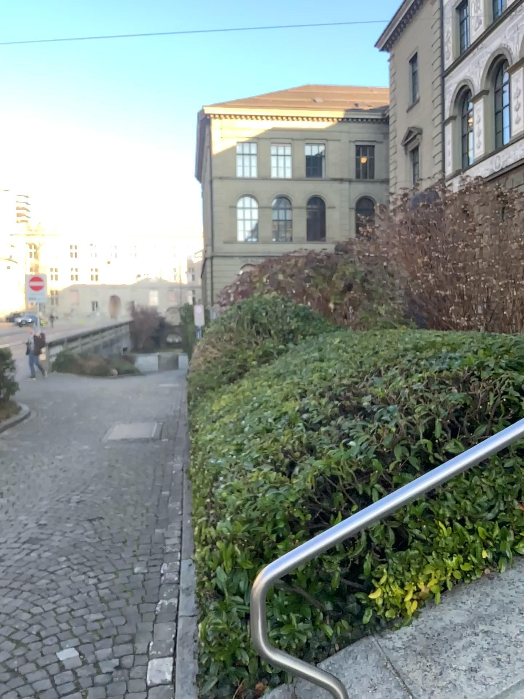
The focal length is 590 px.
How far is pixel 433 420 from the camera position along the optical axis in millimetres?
2578

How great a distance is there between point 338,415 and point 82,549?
2382 millimetres

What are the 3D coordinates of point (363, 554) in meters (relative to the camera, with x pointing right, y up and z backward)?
(0.43, -0.90, -2.47)

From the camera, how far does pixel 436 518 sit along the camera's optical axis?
8.02 feet

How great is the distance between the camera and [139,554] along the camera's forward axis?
4242mm

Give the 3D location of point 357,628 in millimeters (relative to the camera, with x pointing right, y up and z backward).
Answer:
(403, -1194, -2447)

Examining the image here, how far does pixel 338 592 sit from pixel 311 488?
0.46 meters

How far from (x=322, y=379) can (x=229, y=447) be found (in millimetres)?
871

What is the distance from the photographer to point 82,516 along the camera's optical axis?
4953 millimetres

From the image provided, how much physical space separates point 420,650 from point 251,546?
757 millimetres

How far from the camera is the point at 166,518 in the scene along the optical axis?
4949mm

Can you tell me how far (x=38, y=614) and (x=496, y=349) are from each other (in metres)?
3.00

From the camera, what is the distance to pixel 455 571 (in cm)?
245

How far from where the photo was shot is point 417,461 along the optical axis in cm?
243

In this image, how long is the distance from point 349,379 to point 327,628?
1.67 m

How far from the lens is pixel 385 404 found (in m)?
2.93

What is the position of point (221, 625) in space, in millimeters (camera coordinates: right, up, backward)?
(-175, -1247, -2582)

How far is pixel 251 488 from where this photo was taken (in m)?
2.69
